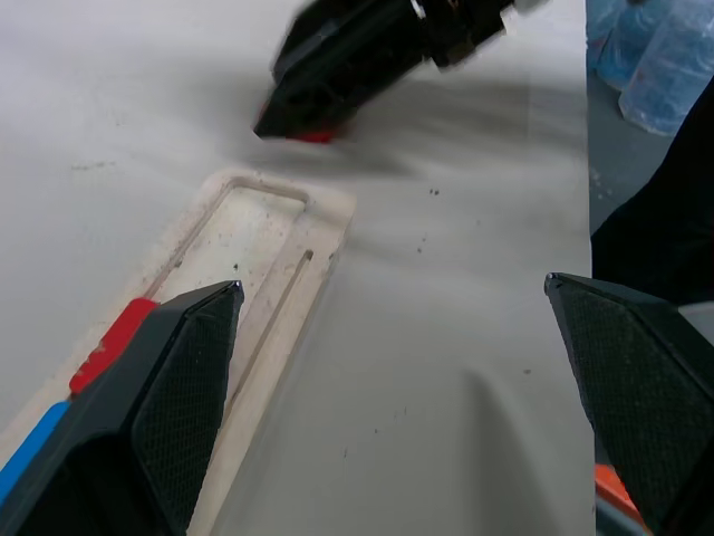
Which is nearer to us in this shot, pixel [69, 250] or pixel [665, 324]? pixel [665, 324]
Which is nearer to us in this shot, pixel [396, 392] or pixel [331, 109]? pixel [396, 392]
Which is nearer to us in this shot, pixel [581, 366] or pixel [212, 182]? pixel [581, 366]
